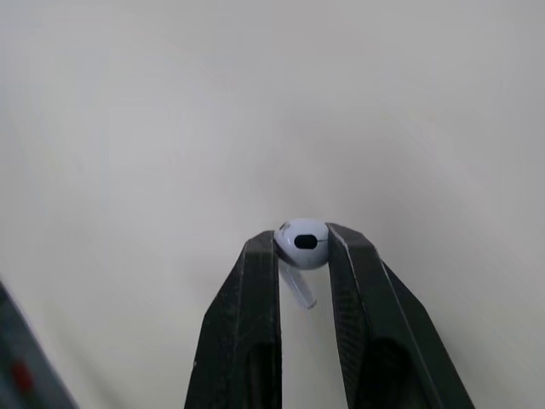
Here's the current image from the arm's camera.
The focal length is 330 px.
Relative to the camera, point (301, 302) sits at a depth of 4.3 inches.
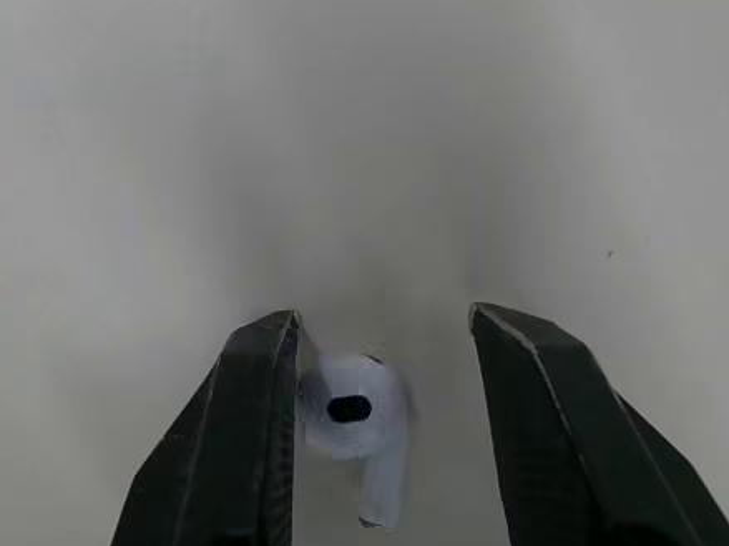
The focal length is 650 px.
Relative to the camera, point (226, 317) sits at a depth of 3.9 inches.
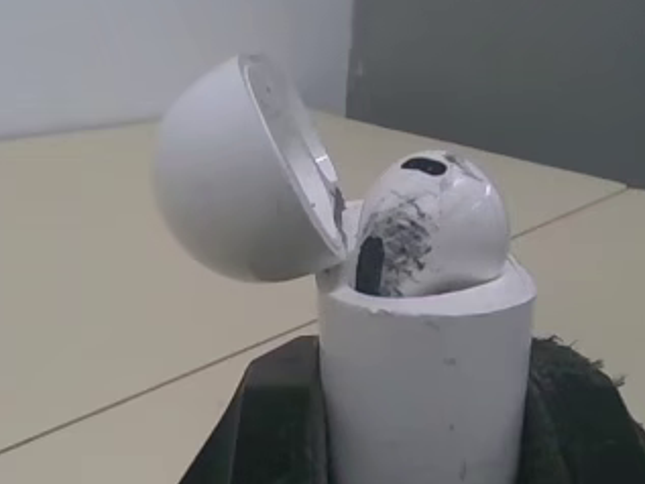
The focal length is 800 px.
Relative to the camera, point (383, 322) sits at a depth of 2.7 inches.
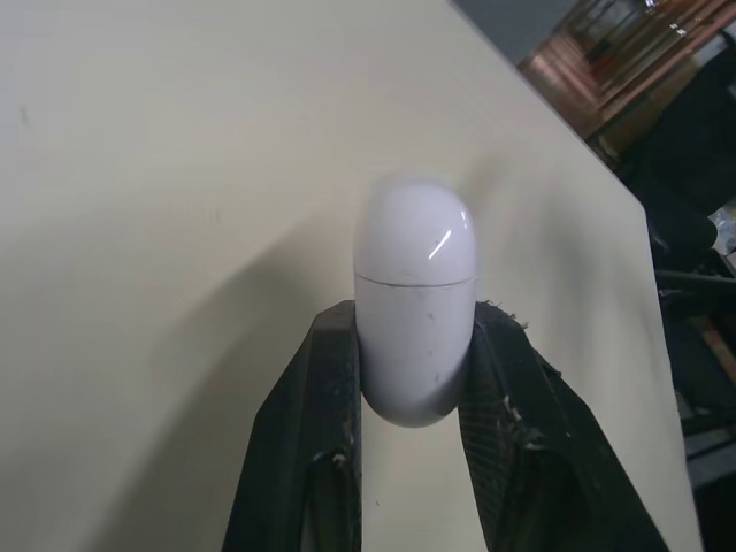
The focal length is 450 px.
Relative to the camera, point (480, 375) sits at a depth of 2.8 inches.
